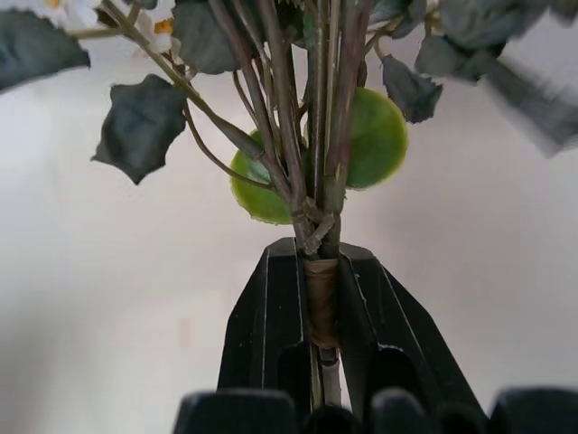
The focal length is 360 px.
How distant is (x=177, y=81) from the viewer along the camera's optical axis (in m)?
0.085

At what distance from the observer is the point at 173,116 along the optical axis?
80mm

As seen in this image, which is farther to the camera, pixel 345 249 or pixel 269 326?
pixel 345 249

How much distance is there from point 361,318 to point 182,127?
0.057m

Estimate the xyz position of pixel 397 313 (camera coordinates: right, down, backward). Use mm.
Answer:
(21, 18, -67)

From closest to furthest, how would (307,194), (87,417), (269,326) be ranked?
(269,326)
(307,194)
(87,417)

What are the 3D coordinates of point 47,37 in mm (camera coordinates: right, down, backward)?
(-48, -36, -71)

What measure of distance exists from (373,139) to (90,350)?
0.179 metres

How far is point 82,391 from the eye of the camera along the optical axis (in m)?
0.179

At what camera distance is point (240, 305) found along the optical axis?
0.071m

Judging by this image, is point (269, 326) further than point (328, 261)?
No

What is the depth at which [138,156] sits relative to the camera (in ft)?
0.253

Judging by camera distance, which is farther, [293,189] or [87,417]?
[87,417]

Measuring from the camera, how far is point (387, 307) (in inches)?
2.68

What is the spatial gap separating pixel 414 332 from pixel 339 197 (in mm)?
33

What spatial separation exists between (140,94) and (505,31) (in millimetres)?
85

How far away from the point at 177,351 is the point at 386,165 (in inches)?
5.73

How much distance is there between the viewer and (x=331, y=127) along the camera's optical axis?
3.03 inches

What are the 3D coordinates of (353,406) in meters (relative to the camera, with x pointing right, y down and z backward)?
(0.013, 0.036, -0.067)

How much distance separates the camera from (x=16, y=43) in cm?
7.1

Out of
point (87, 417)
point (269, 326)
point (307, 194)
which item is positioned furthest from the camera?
point (87, 417)

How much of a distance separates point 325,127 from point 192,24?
0.116ft

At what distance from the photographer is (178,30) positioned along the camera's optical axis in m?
0.076
